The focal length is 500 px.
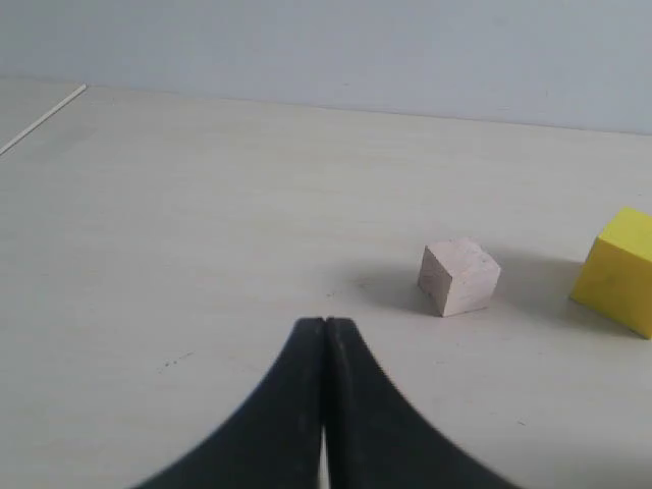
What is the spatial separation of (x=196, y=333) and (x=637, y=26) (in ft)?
1.938

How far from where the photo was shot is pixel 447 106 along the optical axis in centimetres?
66.4

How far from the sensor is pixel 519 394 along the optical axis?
31.6 centimetres

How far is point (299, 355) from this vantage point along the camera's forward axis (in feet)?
0.314

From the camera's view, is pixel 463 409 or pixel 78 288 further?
pixel 78 288

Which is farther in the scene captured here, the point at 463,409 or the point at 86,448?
the point at 463,409

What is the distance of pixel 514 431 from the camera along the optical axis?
29.6 cm

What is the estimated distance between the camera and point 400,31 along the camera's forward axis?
605 millimetres

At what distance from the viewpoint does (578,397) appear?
0.317 m

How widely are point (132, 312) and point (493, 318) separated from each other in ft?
0.853

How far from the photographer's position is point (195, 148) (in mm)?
562

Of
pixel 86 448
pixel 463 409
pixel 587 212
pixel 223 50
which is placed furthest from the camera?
pixel 223 50

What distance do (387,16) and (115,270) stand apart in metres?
0.420

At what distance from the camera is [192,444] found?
28.0 centimetres

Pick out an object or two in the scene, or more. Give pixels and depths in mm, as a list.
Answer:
- smallest whitish cube (460, 274): 348 mm
- yellow cube (619, 272): 355 mm

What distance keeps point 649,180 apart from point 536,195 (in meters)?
0.144

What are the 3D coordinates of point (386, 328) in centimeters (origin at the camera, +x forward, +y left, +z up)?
(35.5, -4.4, -7.6)

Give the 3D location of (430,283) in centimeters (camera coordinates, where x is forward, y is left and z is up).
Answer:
(37.4, -7.9, -4.6)
